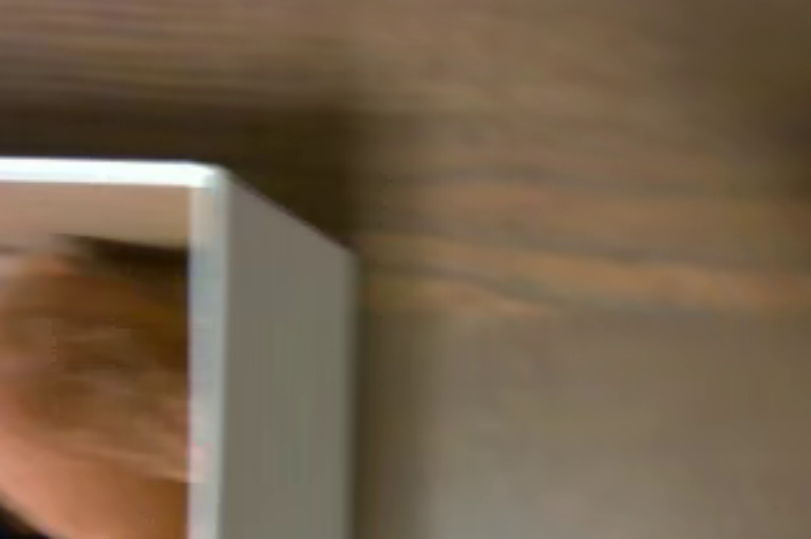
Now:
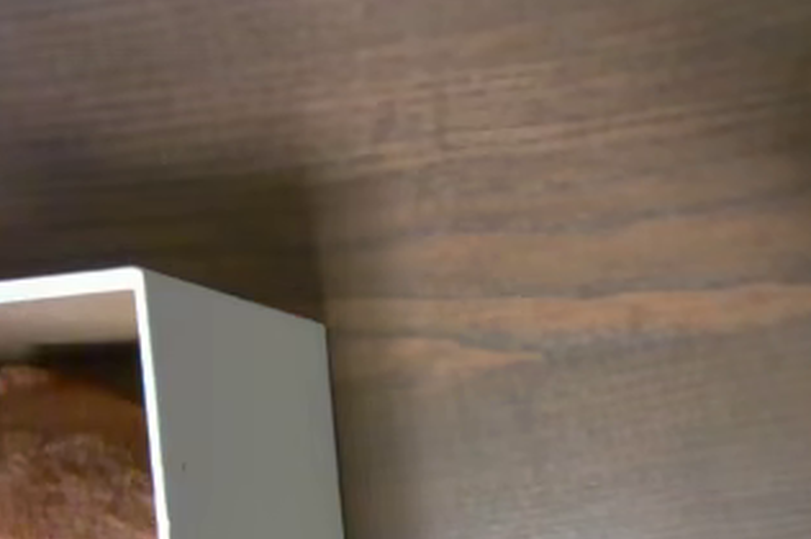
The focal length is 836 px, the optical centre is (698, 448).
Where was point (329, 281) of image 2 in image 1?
[364, 211]
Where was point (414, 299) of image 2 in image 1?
[449, 241]
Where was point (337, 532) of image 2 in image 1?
[344, 463]
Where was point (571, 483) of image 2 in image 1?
[583, 442]
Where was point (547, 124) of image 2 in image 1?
[601, 88]
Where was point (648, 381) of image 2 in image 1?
[670, 351]
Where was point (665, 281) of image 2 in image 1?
[699, 256]
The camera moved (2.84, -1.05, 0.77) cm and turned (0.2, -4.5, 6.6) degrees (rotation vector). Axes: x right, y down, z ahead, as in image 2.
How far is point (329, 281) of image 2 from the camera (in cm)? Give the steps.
Match in image 1: (364, 211)
Lens distortion: small
Corrected for the turn = (364, 211) rotated by (-0.2, 4.5, -6.6) degrees = (414, 256)
Shift in x = 414 − 329 = 85 px
Pixels from centre = 414 − 698 = -284 px
Depth = (focal length × move right − pixels from centre × move ahead) ÷ shift = (836 × 2.84 − (-284) × 0.77) ÷ 85 = (2374.24 − (-218.68)) ÷ 85 = 2592.92 ÷ 85 = 30.5 cm
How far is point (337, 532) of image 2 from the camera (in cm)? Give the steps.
Match in image 1: (344, 463)
Lens distortion: small
Corrected for the turn = (344, 463) rotated by (-0.2, 4.5, -6.6) degrees = (423, 501)
Shift in x = 423 − 337 = 86 px
Pixels from centre = 423 − 698 = -275 px
Depth = (focal length × move right − pixels from centre × move ahead) ÷ shift = (836 × 2.84 − (-275) × 0.77) ÷ 86 = (2374.24 − (-211.75)) ÷ 86 = 2585.99 ÷ 86 = 30.1 cm
